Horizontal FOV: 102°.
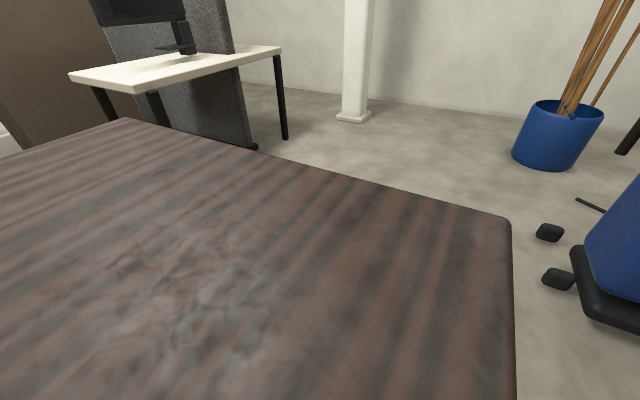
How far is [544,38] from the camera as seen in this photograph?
2.307 meters

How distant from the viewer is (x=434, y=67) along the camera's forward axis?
111.17 inches

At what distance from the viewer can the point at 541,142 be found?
1.830 metres

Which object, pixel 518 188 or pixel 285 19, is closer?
pixel 518 188

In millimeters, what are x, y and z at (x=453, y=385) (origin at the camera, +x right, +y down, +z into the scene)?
(115, 160, 227)

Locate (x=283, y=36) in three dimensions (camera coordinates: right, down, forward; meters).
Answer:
(-0.481, -2.153, 3.450)

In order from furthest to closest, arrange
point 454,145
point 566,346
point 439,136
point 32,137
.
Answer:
1. point 439,136
2. point 454,145
3. point 32,137
4. point 566,346

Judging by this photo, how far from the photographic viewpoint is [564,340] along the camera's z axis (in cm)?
99.1

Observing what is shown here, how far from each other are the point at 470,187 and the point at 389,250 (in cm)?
171.3

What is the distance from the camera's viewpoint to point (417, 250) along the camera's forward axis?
0.346m

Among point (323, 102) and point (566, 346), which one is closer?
point (566, 346)

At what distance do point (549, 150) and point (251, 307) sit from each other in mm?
2312

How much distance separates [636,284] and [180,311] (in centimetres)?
139.1

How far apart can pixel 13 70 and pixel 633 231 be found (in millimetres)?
2984

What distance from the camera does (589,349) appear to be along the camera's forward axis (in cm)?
96.4

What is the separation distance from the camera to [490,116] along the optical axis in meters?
2.777

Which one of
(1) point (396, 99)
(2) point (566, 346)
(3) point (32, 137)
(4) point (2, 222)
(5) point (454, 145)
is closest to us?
(4) point (2, 222)

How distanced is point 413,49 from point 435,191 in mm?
1915

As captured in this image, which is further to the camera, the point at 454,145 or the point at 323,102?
the point at 323,102

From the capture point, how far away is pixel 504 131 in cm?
247.4

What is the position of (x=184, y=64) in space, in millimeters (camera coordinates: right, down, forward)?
(-805, -805, 1557)

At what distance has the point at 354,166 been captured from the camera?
2030 mm

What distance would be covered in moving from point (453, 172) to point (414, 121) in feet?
3.263
